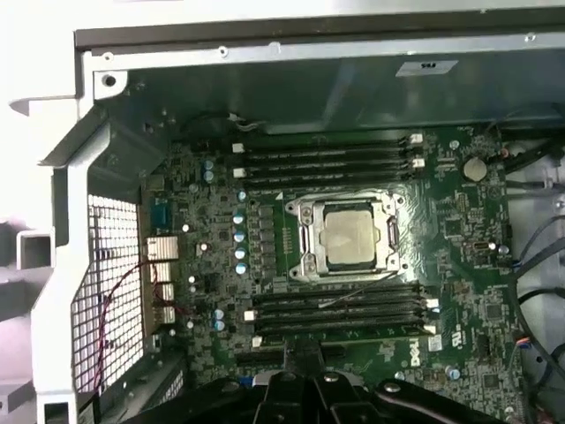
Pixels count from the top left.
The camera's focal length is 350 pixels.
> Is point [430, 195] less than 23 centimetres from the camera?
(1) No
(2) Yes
1
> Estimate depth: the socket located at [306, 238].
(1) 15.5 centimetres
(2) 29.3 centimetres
2
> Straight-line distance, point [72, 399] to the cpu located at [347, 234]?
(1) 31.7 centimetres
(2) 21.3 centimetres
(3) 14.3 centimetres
2
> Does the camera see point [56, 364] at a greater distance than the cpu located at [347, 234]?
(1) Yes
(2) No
2
